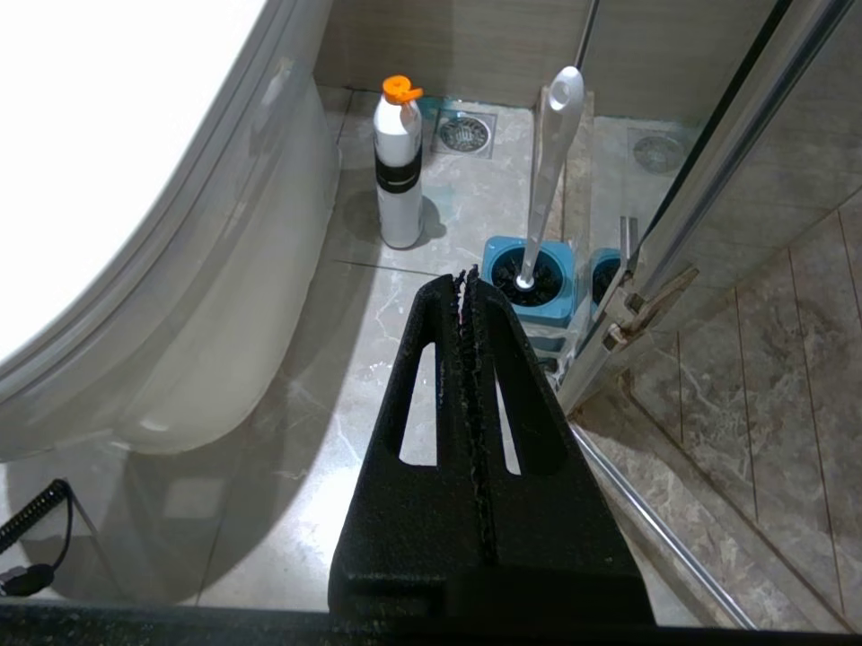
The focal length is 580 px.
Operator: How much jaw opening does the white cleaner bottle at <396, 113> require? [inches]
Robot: about 2 in
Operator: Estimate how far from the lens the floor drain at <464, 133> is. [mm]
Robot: about 912 mm
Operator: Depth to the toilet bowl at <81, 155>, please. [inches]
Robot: about 15 in
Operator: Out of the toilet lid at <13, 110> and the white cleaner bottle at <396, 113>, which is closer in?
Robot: the toilet lid
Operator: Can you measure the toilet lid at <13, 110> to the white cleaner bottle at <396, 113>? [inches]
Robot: about 14 in
